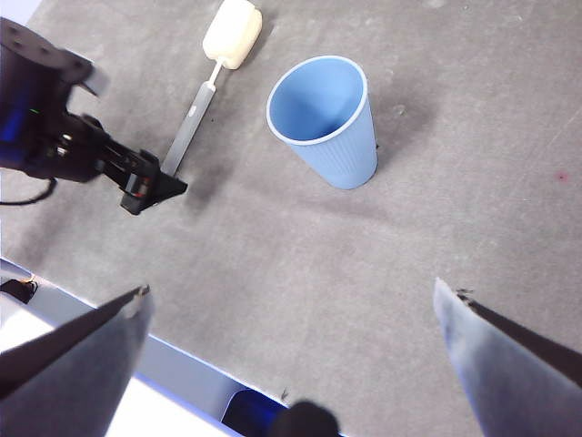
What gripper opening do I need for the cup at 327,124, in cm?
8.0 centimeters
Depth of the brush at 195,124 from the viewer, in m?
0.509 meters
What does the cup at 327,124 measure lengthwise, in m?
0.113 meters
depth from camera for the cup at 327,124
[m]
0.400 meters
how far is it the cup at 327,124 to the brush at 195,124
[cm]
19.3 centimeters
